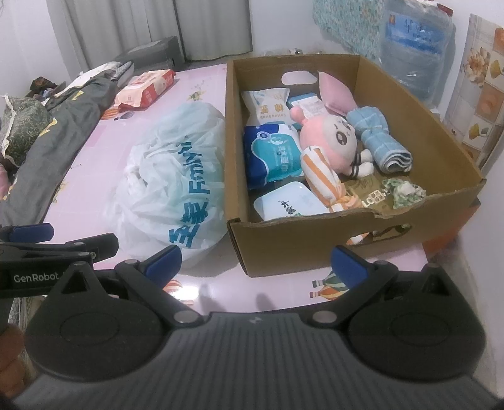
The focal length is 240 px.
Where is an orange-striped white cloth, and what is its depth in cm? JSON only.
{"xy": [324, 183], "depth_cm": 23.0}
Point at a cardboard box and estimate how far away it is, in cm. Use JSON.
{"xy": [284, 245], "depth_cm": 18.9}
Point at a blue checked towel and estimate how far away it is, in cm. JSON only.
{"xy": [391, 157], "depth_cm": 26.5}
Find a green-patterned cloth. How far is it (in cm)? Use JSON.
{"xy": [406, 194], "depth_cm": 23.6}
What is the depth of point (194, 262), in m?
0.241
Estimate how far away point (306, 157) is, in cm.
25.1
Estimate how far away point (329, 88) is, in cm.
35.0
